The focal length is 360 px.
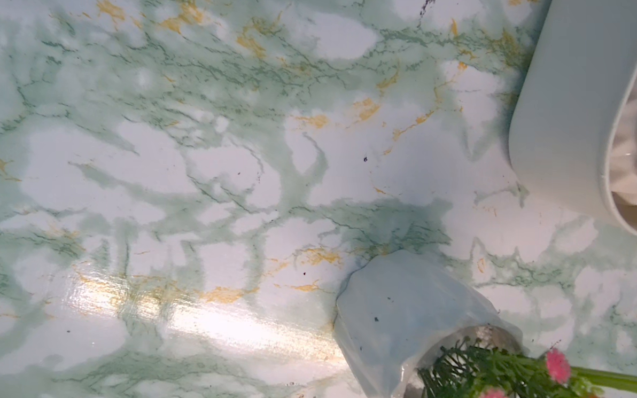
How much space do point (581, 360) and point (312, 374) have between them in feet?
0.851

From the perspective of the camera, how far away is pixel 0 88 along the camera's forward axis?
0.543 ft

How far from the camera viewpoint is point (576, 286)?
325mm

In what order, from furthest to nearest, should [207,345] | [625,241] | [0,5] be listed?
[625,241] → [207,345] → [0,5]

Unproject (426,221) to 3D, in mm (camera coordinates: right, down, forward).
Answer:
(74, 16, 263)

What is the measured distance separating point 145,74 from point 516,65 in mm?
233

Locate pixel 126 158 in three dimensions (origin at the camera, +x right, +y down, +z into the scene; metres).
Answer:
(-0.107, -0.021, 0.191)

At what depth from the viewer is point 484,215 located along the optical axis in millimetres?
278

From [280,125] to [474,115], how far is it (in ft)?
0.432

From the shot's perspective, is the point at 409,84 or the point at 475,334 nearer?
the point at 475,334

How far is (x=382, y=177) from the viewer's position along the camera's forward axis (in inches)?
9.64

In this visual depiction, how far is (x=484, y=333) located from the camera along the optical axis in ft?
0.612

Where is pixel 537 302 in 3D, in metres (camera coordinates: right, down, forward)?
(0.178, 0.082, 0.316)

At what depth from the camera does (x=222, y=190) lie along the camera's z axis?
212 mm

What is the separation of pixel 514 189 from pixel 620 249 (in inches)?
5.11

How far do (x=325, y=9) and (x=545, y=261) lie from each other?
25.0 centimetres

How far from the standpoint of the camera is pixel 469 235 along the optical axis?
27.8cm

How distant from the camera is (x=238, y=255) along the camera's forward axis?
0.733 feet

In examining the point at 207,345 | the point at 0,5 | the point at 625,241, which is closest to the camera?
the point at 0,5

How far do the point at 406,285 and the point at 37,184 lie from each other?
21.3 cm

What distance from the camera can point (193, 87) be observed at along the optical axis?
0.641 ft

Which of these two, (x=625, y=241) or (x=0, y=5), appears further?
(x=625, y=241)
